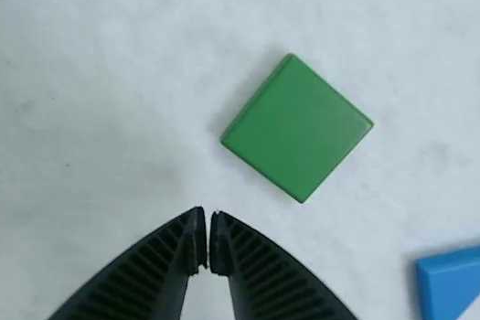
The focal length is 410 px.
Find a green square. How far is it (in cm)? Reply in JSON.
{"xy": [297, 128], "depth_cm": 13.6}
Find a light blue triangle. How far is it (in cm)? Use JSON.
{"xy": [458, 285], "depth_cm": 15.5}
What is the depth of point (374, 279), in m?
0.161
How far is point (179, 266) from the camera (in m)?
0.111
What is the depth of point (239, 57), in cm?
13.8
